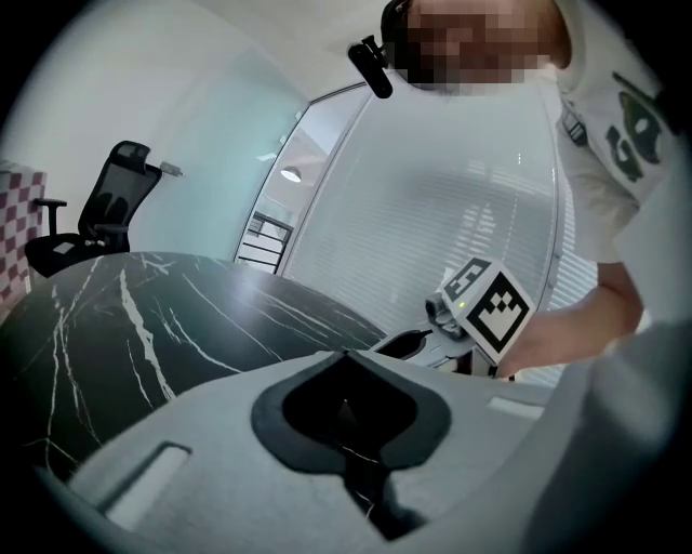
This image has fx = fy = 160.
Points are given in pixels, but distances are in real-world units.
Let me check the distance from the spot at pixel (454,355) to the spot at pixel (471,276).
Approx. 77 mm.
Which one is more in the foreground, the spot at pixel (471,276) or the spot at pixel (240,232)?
The spot at pixel (471,276).
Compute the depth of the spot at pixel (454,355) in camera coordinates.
Approx. 120 mm.
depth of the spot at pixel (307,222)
Approx. 912 mm.
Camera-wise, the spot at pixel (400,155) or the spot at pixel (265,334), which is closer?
The spot at pixel (265,334).
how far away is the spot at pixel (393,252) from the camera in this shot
Approx. 633 mm.
